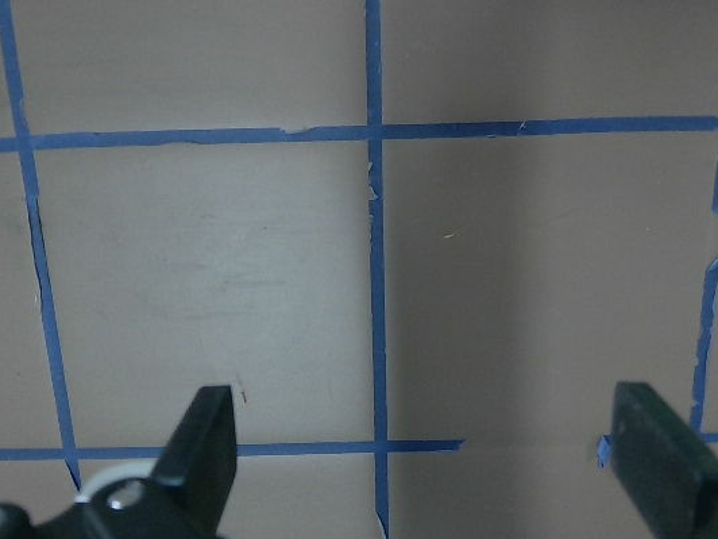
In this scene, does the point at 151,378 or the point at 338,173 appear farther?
the point at 151,378

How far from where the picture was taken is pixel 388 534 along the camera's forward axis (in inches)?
19.90

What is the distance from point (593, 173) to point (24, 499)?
49.2 centimetres

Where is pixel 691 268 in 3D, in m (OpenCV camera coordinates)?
(0.236, -0.001, 0.441)

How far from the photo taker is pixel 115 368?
1.545 feet

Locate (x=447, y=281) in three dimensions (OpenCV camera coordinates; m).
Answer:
(0.063, 0.009, 0.448)

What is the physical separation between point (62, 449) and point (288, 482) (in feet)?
0.568

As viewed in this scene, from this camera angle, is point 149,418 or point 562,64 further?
point 149,418

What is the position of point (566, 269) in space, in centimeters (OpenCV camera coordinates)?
(14.7, 0.0, 44.3)

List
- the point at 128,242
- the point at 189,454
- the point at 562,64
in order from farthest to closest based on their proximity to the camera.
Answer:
the point at 128,242, the point at 562,64, the point at 189,454

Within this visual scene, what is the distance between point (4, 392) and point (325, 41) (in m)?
0.348

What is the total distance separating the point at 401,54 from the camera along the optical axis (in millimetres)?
406

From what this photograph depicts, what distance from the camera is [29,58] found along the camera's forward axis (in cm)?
41.3

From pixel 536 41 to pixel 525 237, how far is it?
131 millimetres

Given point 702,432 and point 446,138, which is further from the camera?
point 702,432

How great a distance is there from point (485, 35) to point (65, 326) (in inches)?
14.01

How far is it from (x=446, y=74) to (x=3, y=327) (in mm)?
361

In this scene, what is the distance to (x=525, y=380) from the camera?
0.467 m

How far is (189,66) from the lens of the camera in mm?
411

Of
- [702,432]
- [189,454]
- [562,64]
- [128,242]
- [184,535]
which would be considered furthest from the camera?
[702,432]

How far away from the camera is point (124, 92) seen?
41.7 centimetres

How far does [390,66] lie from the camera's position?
40.8 cm

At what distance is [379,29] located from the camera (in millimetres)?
402
